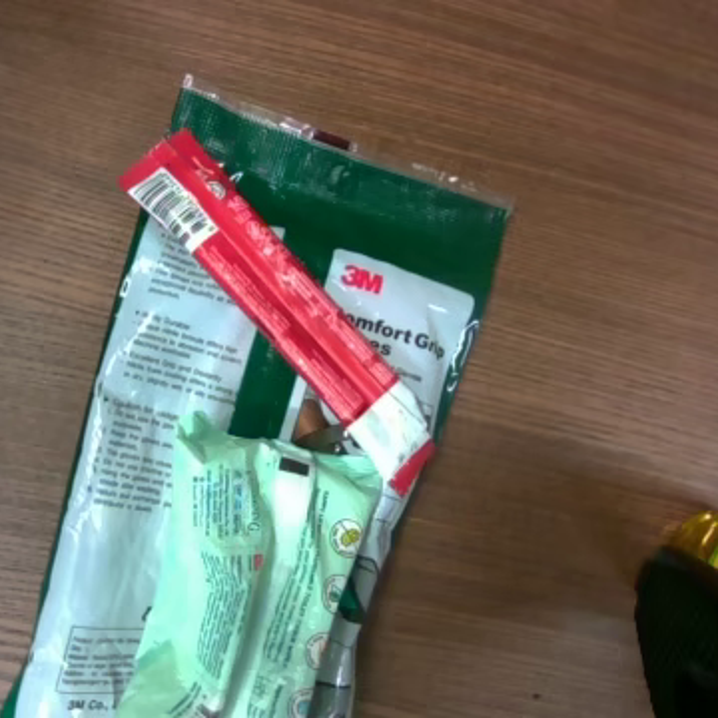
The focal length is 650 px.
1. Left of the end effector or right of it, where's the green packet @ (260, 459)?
Left
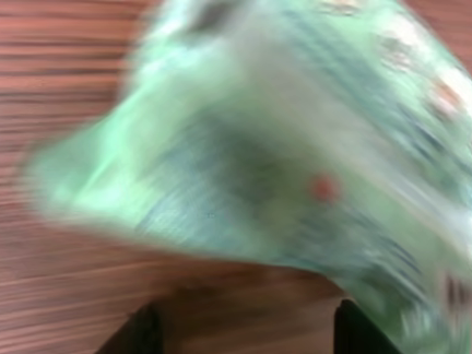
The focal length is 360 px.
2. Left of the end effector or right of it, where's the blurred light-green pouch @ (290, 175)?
Right
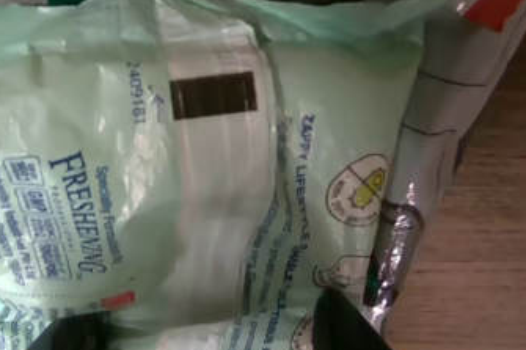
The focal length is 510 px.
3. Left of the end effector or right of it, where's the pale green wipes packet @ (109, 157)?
Left
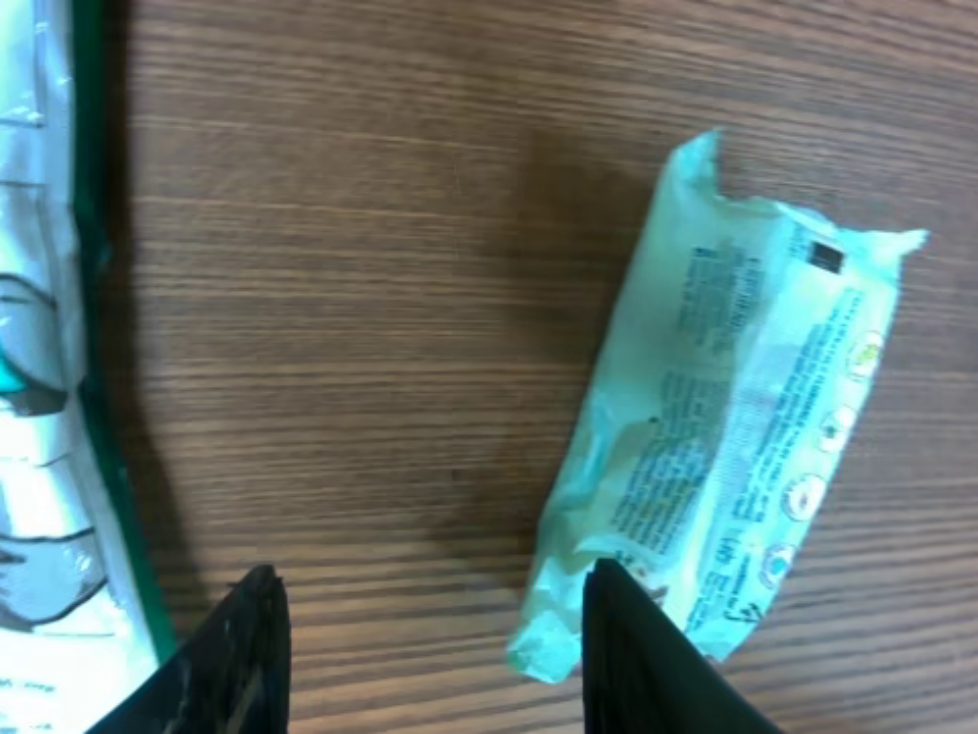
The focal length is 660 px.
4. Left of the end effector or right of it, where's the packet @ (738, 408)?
Right
